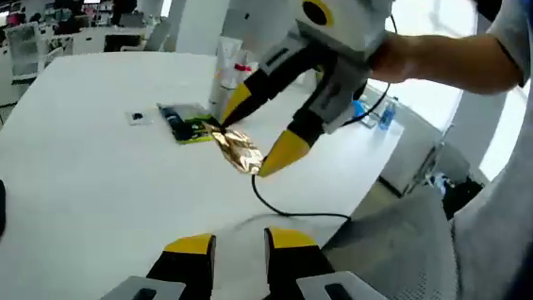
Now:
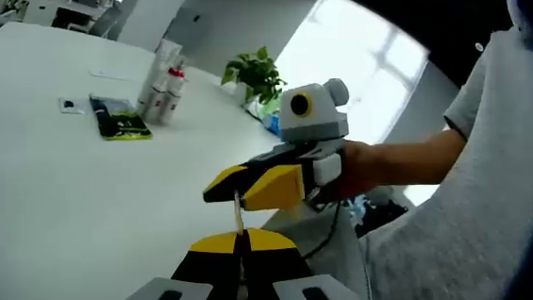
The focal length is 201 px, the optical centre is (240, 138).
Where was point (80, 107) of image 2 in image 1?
[150, 117]
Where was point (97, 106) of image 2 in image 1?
[168, 113]
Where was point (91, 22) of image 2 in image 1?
[143, 40]
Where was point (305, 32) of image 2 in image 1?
hidden
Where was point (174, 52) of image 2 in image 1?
[235, 48]
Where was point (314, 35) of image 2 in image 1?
hidden
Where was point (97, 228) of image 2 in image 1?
[178, 232]
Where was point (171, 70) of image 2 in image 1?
[237, 66]
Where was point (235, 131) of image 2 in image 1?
hidden
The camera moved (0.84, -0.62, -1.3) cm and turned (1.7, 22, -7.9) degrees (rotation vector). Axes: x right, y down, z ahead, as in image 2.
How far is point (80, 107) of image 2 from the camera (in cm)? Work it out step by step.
In image 1: (150, 117)
Lens distortion: too large to triangulate
Depth ≈ 31.0 cm
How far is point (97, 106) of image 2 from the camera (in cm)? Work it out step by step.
In image 1: (168, 113)
Lens distortion: too large to triangulate
Depth ≈ 34.1 cm
